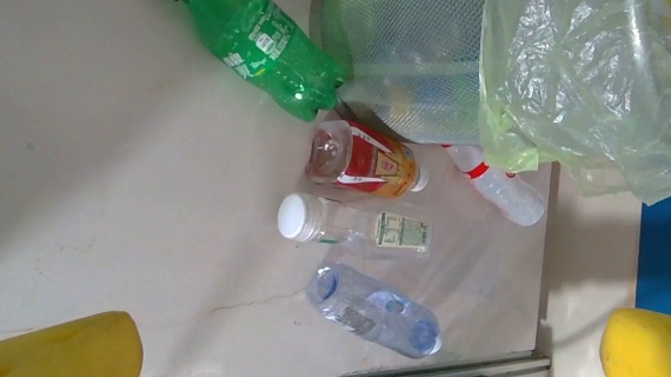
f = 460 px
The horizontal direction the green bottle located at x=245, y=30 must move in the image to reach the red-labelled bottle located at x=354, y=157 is right.
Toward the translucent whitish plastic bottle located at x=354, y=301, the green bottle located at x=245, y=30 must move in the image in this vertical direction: down.
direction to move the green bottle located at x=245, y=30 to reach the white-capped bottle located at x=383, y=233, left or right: right
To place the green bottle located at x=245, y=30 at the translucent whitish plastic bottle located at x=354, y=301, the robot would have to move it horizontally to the right in the image.
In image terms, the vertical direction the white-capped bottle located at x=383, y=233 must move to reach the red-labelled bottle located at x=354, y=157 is up.
